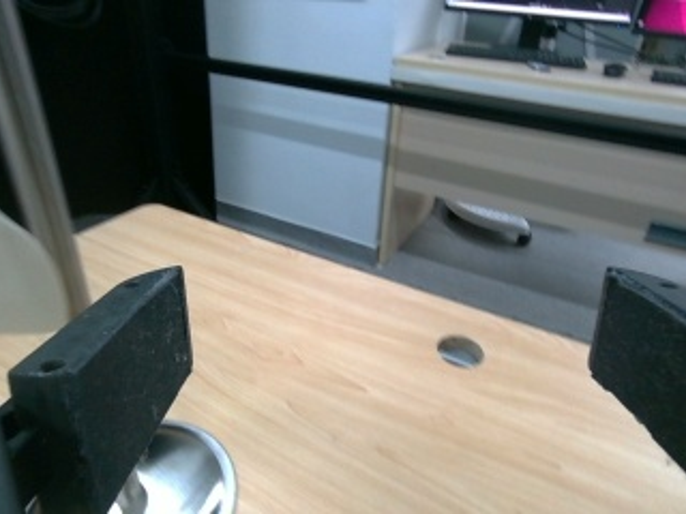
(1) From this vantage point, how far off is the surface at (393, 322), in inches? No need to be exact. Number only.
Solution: 21
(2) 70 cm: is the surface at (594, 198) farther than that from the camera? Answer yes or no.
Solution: yes
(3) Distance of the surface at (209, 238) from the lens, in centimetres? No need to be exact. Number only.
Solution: 68
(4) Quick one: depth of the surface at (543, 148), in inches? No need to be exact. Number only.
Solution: 52
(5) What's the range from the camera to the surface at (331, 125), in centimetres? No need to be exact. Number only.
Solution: 156
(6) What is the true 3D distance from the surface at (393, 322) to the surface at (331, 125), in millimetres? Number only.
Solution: 1156
